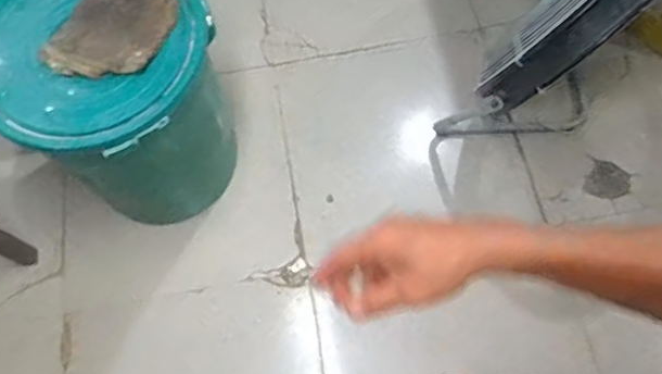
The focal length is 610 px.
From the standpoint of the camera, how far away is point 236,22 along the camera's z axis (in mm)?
1703

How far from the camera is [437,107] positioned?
173.3cm

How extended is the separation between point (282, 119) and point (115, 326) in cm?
65.4

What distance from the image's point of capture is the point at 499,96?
1264 millimetres

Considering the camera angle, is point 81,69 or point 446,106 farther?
point 446,106

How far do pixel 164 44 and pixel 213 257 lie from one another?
1.880 feet

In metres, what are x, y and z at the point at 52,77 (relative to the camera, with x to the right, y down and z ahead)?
(-0.505, -0.198, 1.083)

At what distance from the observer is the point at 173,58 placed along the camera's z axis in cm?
108.7

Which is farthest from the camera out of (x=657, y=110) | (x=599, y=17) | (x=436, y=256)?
(x=657, y=110)

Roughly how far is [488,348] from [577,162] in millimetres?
527

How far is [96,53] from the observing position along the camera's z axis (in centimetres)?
108.2

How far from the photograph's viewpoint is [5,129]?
105.3 centimetres

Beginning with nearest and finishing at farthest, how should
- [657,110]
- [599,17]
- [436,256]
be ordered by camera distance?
1. [436,256]
2. [599,17]
3. [657,110]

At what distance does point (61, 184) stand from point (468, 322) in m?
1.04

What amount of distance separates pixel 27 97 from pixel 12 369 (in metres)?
0.70

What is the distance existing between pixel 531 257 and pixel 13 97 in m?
0.96

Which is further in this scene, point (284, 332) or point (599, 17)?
point (284, 332)

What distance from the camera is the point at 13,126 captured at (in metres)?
1.05

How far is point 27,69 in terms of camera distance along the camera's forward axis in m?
1.09

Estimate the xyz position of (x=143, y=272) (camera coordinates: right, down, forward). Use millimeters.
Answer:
(-455, 206, 1479)

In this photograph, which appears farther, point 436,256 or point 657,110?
point 657,110

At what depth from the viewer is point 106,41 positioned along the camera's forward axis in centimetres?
109.8

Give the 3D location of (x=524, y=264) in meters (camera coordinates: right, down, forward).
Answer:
(0.147, 0.059, 0.471)
